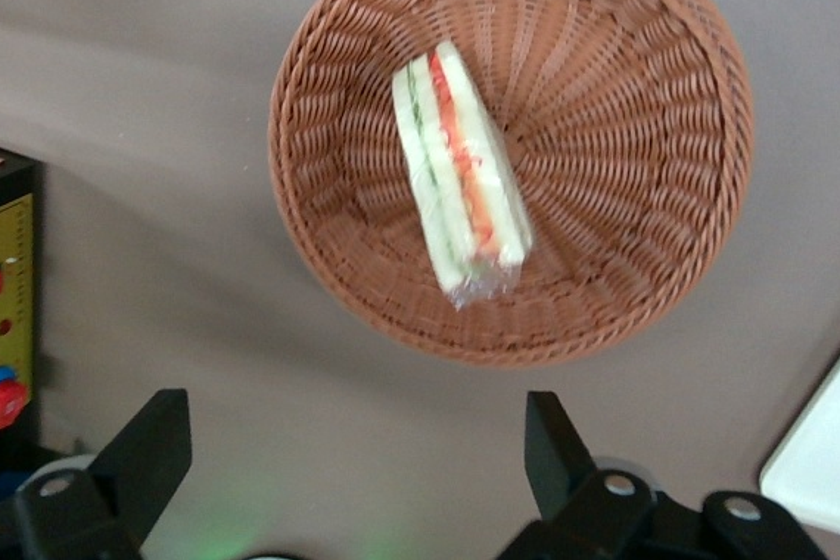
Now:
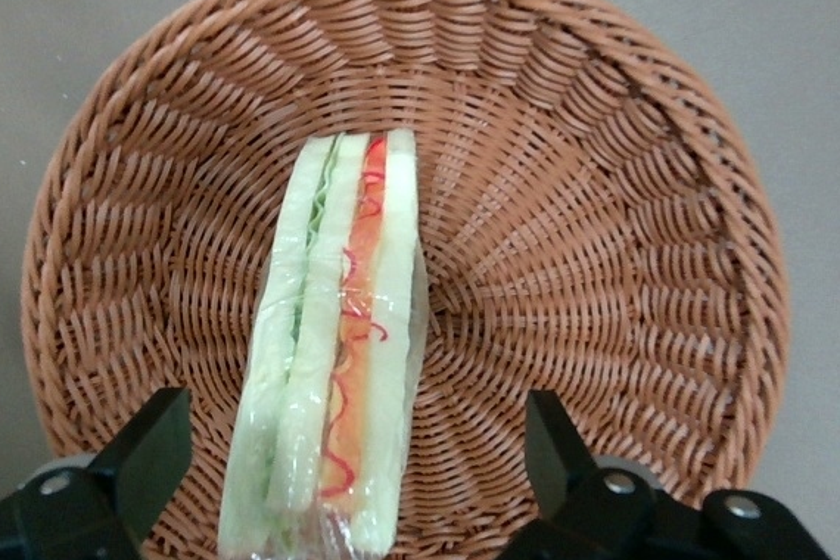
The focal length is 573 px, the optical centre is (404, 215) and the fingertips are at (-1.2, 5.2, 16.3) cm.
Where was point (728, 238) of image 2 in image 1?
[710, 68]
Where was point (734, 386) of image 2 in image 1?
[719, 168]
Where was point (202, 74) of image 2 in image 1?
[338, 38]
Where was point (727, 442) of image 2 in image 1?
[716, 204]
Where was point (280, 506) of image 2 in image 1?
[461, 259]
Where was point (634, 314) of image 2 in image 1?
[659, 129]
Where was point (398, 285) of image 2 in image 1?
[477, 132]
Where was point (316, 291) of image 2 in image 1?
[435, 156]
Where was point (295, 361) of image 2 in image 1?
[439, 193]
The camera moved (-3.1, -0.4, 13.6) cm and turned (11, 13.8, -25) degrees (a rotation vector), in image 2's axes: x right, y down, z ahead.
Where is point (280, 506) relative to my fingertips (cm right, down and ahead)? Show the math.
Match in image 1: (461, 259)
Lens distortion: small
Without the rotation = (461, 259) rotated by (-11, -13.8, 25) degrees = (276, 361)
Parallax in y = 361 - 506 = -145 px
Pixels from centre = 361 - 215 = 146 px
Depth = (focal length · move down - pixels from centre · move ahead) / parallax = (573 · (-0.4) - 146 · 13.6) / (-145) = (-229.2 - 1985.6) / (-145) = -2214.8 / (-145) = 15.3 cm
Right of the camera = (x - centre x) · depth / focal length = (280 - 404) · 15.3 / 573 = -3.3 cm
Down from the camera = (y - centre y) · depth / focal length = (506 - 215) · 15.3 / 573 = 7.8 cm
From the fingertips = (right, down, depth) - fingertips = (-3.3, 7.8, 15.3) - (-1.2, 5.2, 16.3) = (-2.1, 2.6, -1.0) cm
Between the fingers? no
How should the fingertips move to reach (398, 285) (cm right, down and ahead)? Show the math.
Match in image 1: (477, 132)
Lens distortion: small
Without the rotation = (477, 132) rotated by (-11, -13.8, 25) degrees = (346, 248)
Parallax in x = 346 - 398 = -52 px
Pixels from centre = 346 - 404 = -58 px
Depth = (focal length · move right - pixels from centre · move ahead) / parallax = (573 · (-3.1) - (-58) · 13.6) / (-52) = (-1776.3 - (-788.8)) / (-52) = -987.5 / (-52) = 19.0 cm
Right of the camera = (x - centre x) · depth / focal length = (398 - 404) · 19.0 / 573 = -0.2 cm
Down from the camera = (y - centre y) · depth / focal length = (285 - 215) · 19.0 / 573 = 2.3 cm
From the fingertips = (right, down, depth) - fingertips = (-0.2, 2.3, 19.0) - (-1.2, 5.2, 16.3) = (1.0, -2.9, 2.7) cm
Between the fingers? no
